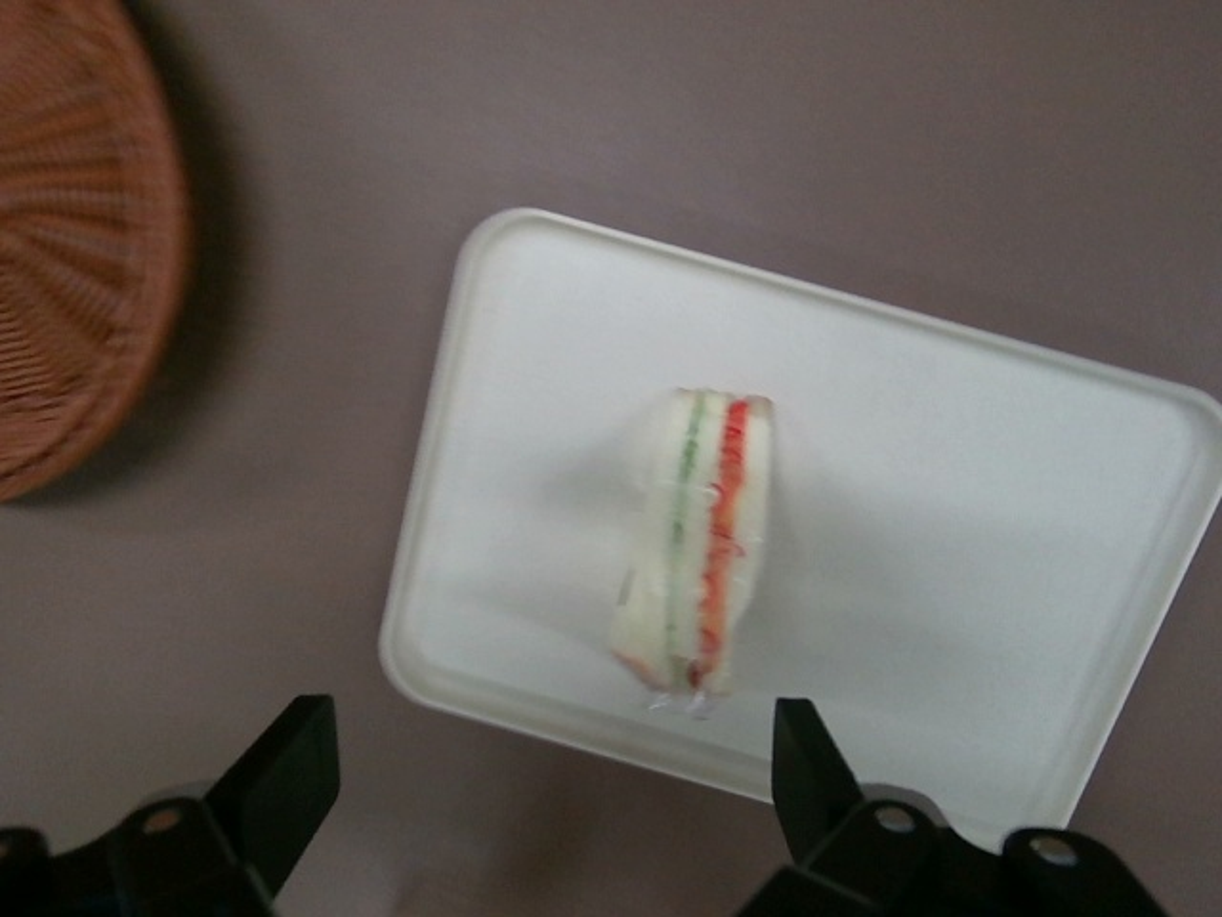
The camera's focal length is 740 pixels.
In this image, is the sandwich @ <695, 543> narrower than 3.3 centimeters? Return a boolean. false
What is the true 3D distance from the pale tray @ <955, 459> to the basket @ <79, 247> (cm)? 44.2 centimeters
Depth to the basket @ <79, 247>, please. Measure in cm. 36.2 centimeters
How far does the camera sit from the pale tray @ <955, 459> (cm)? 36.0 centimeters
